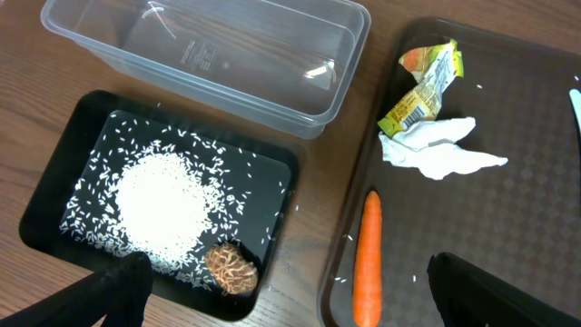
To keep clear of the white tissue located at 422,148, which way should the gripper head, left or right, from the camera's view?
left
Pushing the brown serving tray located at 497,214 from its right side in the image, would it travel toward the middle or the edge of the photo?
the middle
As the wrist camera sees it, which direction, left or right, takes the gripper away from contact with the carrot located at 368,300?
left
